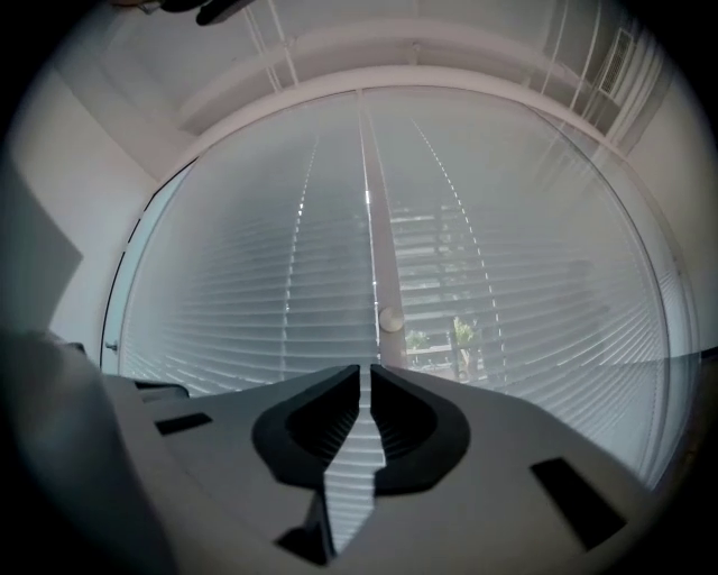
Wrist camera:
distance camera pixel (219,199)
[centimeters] Roughly 46.6cm.
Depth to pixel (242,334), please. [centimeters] About 28.8cm.
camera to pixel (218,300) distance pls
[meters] 0.322m or so.
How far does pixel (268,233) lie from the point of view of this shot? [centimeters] It's about 36.2cm away.
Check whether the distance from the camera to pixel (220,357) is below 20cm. no
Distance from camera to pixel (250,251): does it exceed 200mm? yes
